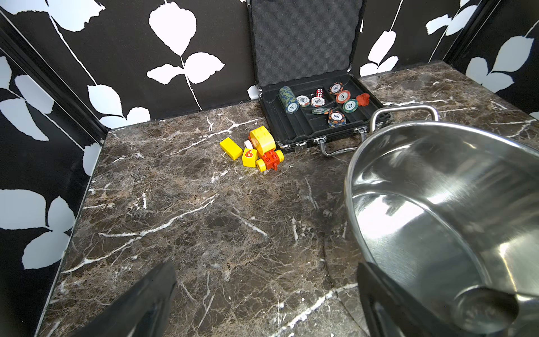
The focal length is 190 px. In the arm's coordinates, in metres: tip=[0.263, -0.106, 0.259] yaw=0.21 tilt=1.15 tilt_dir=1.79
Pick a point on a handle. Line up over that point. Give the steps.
Handle: at (414, 107)
Spot straight below the gripper: (271, 308)
Gap right in the image ≈ 0.216 m
Gap up in the image ≈ 0.211 m
Image right, in the arm's axes = (cos(yaw), sin(yaw)) = (cos(0.21), sin(0.21)) = (0.978, 0.208)
Image up, in the arm's axes = (-sin(yaw), cos(yaw)) = (-0.208, 0.978)
Move = gap right × image right + gap up × image up = 0.216 × (0.978, 0.208) + 0.211 × (-0.208, 0.978) = (0.167, 0.251) m
New position = tip + move = (0.263, -0.106) + (0.167, 0.251) = (0.430, 0.145) m
Length of the move = √(0.167² + 0.251²) = 0.301 m
Lined up before the move (within 0.02 m)? 0.301 ≥ 0.02, so no
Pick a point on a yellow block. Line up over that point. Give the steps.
Yellow block: at (231, 148)
Spot straight below the gripper: (271, 308)
Gap right in the image ≈ -0.089 m
Gap up in the image ≈ 0.296 m
Image right, in the arm's axes = (cos(yaw), sin(yaw)) = (cos(0.21), sin(0.21)) = (0.978, 0.208)
Image up, in the arm's axes = (-sin(yaw), cos(yaw)) = (-0.208, 0.978)
Move = gap right × image right + gap up × image up = -0.089 × (0.978, 0.208) + 0.296 × (-0.208, 0.978) = (-0.149, 0.271) m
New position = tip + move = (0.263, -0.106) + (-0.149, 0.271) = (0.114, 0.165) m
Length of the move = √((-0.149)² + 0.271²) = 0.309 m
Lined up before the move (within 0.02 m)? 0.309 ≥ 0.02, so no
